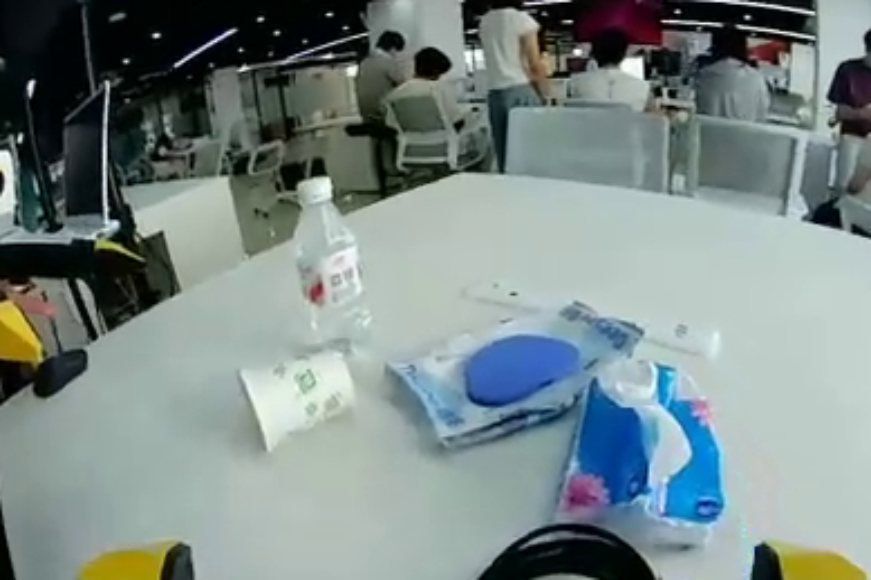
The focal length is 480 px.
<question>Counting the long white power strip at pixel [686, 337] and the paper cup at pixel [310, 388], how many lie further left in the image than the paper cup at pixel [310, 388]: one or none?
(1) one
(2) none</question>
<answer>2</answer>
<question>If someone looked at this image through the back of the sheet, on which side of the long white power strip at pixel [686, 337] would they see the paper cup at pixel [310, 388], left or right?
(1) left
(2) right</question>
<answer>2</answer>
